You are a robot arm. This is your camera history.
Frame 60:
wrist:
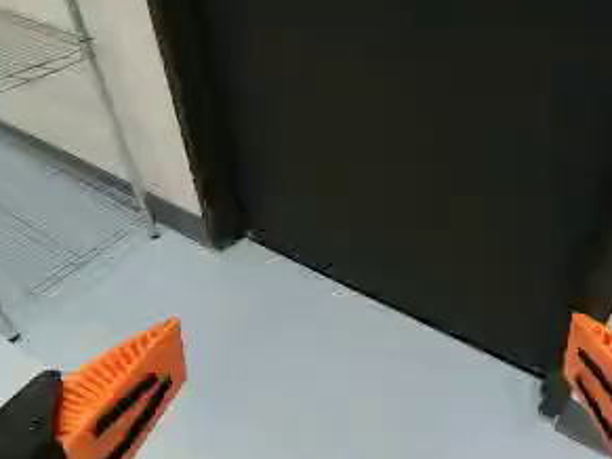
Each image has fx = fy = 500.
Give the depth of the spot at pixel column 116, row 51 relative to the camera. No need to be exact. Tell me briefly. 1217 millimeters, roughly.
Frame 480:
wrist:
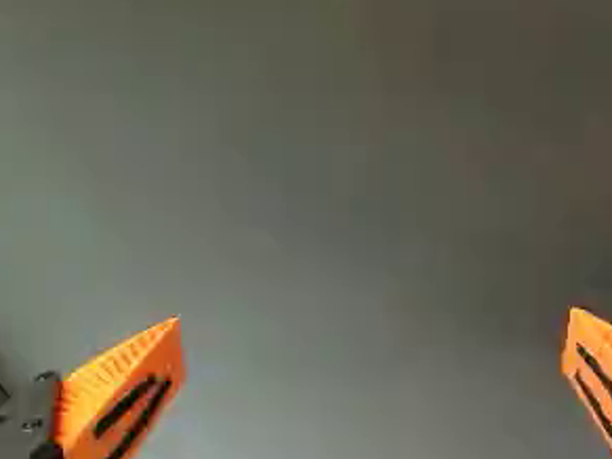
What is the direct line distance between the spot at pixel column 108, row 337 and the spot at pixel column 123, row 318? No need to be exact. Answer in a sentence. It comes to 60 millimeters.
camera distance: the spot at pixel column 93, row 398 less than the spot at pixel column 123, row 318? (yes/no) yes
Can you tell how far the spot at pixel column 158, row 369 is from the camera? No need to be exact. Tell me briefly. Roughly 175 millimeters.
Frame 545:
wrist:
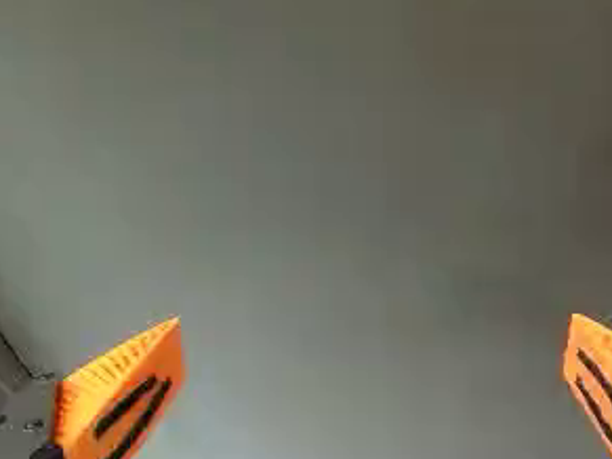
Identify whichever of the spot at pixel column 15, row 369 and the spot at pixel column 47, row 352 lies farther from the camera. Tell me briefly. Farther: the spot at pixel column 15, row 369
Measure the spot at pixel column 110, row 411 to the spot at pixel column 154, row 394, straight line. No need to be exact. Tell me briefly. Around 30 millimeters, point to point.
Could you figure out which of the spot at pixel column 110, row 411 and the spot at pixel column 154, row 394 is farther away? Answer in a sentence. The spot at pixel column 154, row 394 is farther.
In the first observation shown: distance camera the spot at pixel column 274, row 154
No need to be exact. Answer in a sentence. The depth is 1184 millimeters.
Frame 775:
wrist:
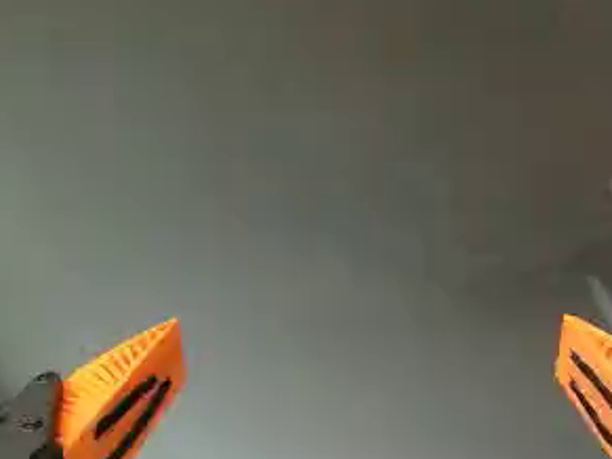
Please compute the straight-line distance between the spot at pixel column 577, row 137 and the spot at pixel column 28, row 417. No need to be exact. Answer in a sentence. I get 184 millimeters.
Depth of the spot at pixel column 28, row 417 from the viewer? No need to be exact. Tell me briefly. Looks like 131 millimeters.
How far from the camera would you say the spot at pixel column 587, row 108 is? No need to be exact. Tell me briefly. Somewhere near 157 millimeters.
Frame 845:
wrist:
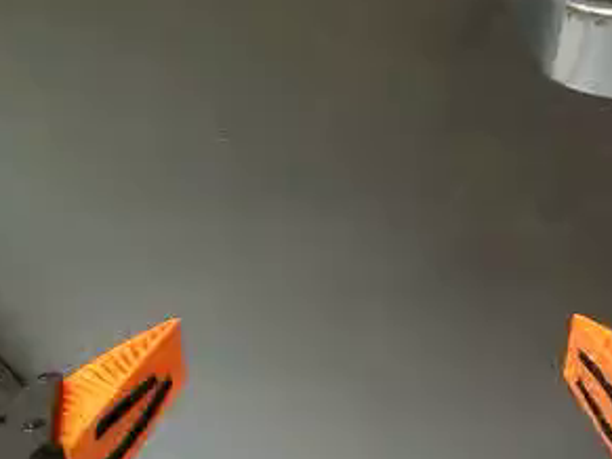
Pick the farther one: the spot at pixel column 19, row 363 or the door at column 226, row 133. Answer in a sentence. The spot at pixel column 19, row 363 lies farther out.
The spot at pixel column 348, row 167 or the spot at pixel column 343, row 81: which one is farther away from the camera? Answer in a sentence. The spot at pixel column 348, row 167 is further away.
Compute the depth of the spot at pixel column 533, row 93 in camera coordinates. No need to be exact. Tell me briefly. Around 200 millimeters.
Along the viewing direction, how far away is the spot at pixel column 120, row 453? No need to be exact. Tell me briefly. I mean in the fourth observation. 153 millimeters, roughly.
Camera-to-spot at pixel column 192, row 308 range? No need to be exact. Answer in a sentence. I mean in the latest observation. I'd say 467 millimeters.
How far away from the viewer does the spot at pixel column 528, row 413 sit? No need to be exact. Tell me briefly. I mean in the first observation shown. Somewhere near 1036 millimeters.
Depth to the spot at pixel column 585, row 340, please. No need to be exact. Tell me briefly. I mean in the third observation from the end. Depth: 156 millimeters.
